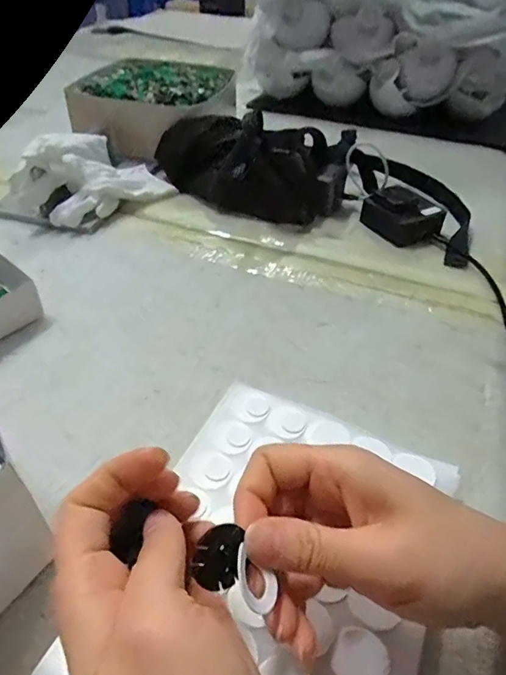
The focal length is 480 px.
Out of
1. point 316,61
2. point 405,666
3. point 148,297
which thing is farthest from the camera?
point 316,61

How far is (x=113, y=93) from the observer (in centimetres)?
66.4

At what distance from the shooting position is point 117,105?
0.651 meters

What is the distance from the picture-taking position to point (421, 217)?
1.833 ft

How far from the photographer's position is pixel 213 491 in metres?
0.300

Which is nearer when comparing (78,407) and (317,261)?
(78,407)

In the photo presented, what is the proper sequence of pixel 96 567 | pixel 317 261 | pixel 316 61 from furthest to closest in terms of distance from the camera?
pixel 316 61
pixel 317 261
pixel 96 567

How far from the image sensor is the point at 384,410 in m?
0.385

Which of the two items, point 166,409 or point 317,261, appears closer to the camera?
point 166,409

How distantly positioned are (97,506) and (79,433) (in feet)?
0.578

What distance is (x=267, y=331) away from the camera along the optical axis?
17.48 inches

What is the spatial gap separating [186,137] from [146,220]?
0.476ft

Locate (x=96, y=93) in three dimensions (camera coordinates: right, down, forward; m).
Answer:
(-0.221, -0.343, 0.670)

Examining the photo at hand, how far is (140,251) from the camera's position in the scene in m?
0.541

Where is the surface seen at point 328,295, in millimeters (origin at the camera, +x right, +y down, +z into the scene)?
(78, -43, 489)

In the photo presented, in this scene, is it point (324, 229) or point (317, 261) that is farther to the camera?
point (324, 229)

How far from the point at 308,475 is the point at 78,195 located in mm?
471

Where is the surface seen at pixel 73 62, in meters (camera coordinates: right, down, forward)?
(-0.417, -0.638, 1.103)

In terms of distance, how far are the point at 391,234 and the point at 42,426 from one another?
436 mm

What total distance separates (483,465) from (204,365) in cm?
23.2

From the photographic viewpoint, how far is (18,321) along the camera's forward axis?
1.421ft

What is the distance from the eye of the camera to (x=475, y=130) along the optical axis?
917 millimetres

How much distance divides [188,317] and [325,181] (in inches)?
10.74
